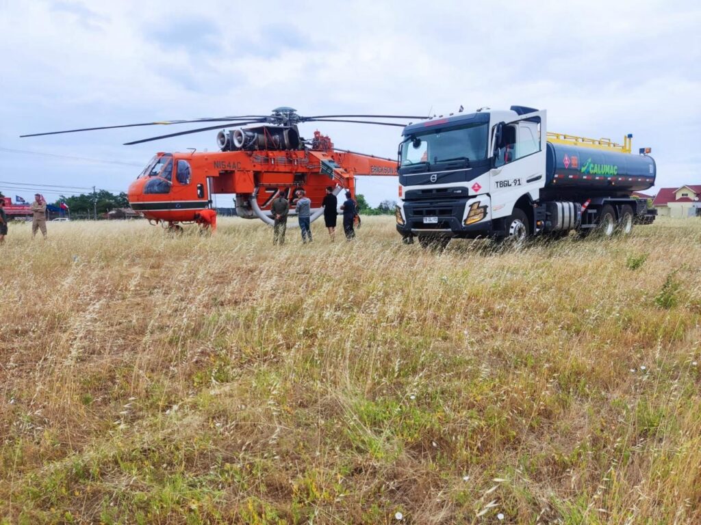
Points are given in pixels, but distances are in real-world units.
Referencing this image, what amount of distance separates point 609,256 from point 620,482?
26.6 ft

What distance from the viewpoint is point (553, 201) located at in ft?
40.0

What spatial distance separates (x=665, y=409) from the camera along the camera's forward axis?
2865 mm

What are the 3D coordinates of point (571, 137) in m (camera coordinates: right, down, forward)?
(6.07, -3.45, 12.80)

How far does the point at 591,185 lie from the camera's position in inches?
507

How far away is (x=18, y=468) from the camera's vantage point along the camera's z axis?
2523 mm

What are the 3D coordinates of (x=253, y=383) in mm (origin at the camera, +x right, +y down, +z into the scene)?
(-693, 869, 3328)

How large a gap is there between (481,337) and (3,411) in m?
3.85

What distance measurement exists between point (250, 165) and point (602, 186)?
35.8 ft

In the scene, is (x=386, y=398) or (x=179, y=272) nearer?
(x=386, y=398)

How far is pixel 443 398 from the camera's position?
10.5 feet

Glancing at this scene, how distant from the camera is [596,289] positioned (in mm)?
6086

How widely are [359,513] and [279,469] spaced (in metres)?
0.53

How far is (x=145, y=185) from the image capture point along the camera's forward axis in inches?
559

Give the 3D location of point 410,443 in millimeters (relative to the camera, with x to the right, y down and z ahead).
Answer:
(347, 1053, 2695)

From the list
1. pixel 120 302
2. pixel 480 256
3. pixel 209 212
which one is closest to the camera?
pixel 120 302

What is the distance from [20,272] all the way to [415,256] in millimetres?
7461

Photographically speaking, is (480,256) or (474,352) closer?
(474,352)

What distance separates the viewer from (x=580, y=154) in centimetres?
1238

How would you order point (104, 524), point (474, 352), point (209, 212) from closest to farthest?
1. point (104, 524)
2. point (474, 352)
3. point (209, 212)

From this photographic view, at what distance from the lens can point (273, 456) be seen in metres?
2.59

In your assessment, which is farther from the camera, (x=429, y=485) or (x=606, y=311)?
(x=606, y=311)

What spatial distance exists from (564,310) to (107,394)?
4630 mm
